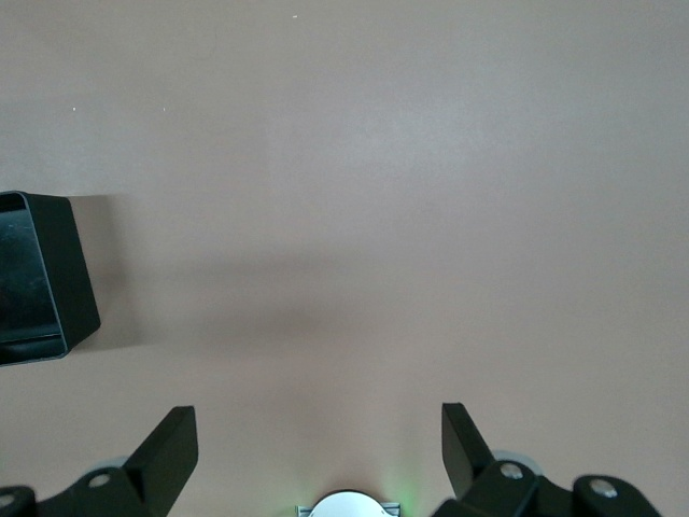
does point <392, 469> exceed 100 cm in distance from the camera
No
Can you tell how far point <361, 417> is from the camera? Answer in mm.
About 717 mm
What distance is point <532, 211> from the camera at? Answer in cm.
About 65.3 cm
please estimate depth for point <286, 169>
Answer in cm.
About 64.5 cm
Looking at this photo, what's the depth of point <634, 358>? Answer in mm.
About 691 mm
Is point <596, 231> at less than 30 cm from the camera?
No
